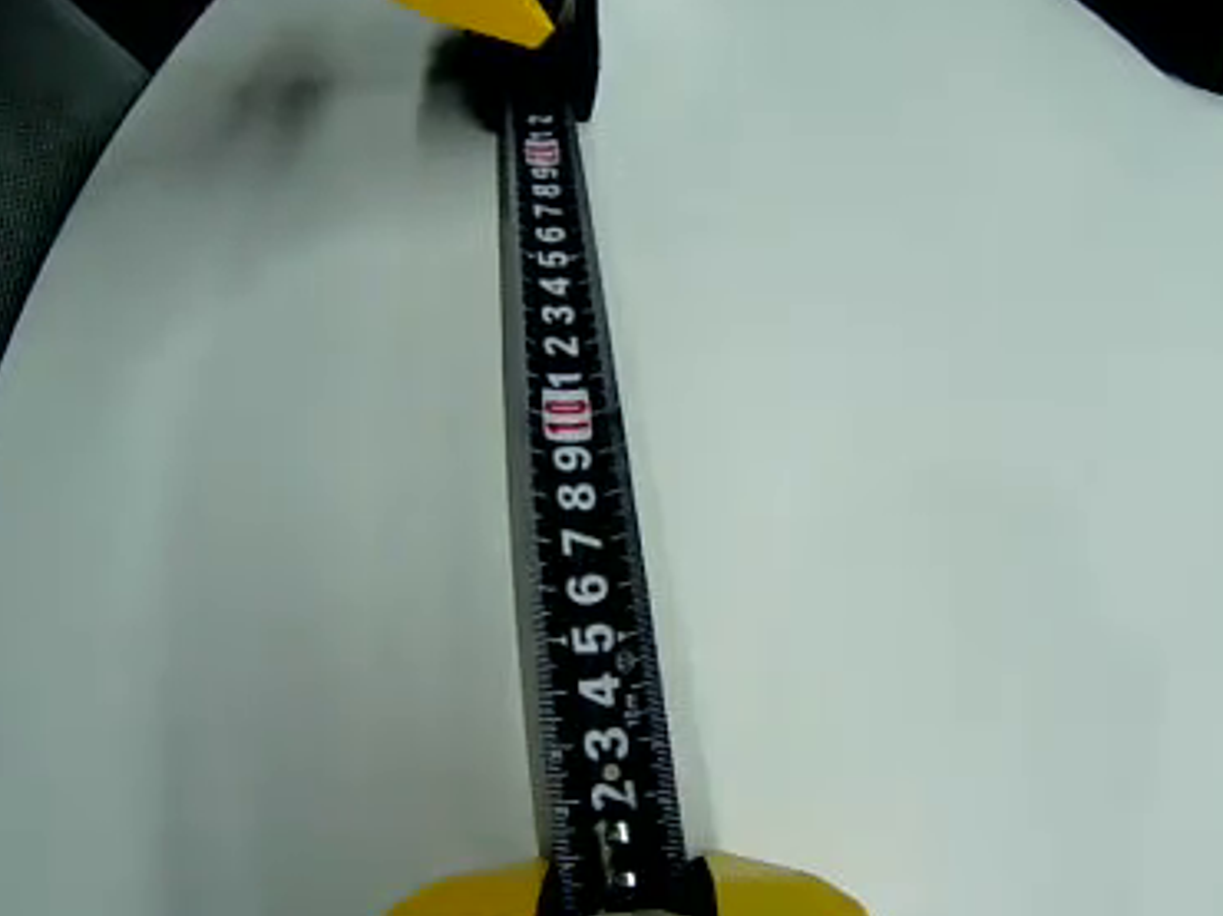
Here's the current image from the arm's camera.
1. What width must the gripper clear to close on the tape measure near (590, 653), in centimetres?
2.4
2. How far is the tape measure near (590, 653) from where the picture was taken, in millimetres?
130
